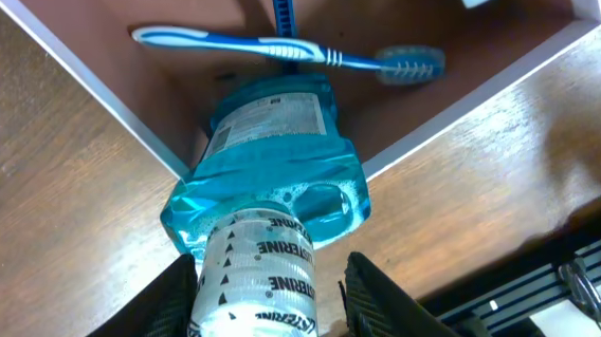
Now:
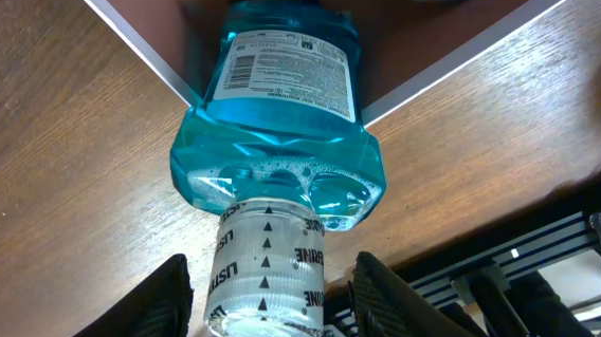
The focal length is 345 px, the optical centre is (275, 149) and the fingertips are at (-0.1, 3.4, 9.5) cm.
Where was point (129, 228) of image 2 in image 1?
[116, 286]
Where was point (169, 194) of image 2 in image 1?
[158, 252]
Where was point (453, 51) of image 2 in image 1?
[424, 123]
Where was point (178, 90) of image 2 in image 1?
[169, 164]
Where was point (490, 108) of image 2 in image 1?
[458, 168]
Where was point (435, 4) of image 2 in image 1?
[401, 87]
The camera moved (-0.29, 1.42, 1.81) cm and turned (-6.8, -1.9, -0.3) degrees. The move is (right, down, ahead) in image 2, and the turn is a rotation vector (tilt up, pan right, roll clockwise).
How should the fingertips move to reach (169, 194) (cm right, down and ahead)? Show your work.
Same point in image 1: (158, 252)
Lens distortion: small
Without the rotation = (158, 252) rotated by (6.8, 1.9, 0.3) degrees = (173, 207)
Disparity in y = 207 - 194 = 13 px
Pixels from centre = 207 - 149 = 58 px
Depth = (focal length * move down - pixels from centre * move ahead) / disparity = (345 * 1.42 - 58 * 1.81) / 13 = (489.9 - 104.98) / 13 = 384.92 / 13 = 29.6 cm
Right of the camera = (x - centre x) * depth / focal length = (169 - 275) * 29.6 / 345 = -9.1 cm
Down from the camera = (y - centre y) * depth / focal length = (194 - 149) * 29.6 / 345 = 3.9 cm
From the fingertips = (right, down, depth) - fingertips = (-9.1, 3.9, 29.6) - (-0.1, 3.4, 9.5) = (-9.0, 0.5, 20.1) cm
Would the fingertips close on that exact spot? no
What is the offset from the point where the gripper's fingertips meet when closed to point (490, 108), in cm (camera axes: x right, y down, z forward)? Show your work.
Same point in image 1: (458, 168)
Lens distortion: small
Without the rotation = (458, 168) rotated by (6.8, 1.9, 0.3) degrees = (473, 128)
Disparity in y = 128 - 108 = 20 px
Pixels from centre = 128 - 149 = -21 px
Depth = (focal length * move down - pixels from centre * move ahead) / disparity = (345 * 1.42 - (-21) * 1.81) / 20 = (489.9 - (-38.01)) / 20 = 527.91 / 20 = 26.4 cm
Right of the camera ≈ 16.7 cm
Down from the camera ≈ -3.2 cm
From the fingertips = (right, down, depth) - fingertips = (16.7, -3.2, 26.4) - (-0.1, 3.4, 9.5) = (16.8, -6.6, 16.9) cm
Would the fingertips close on that exact spot? no
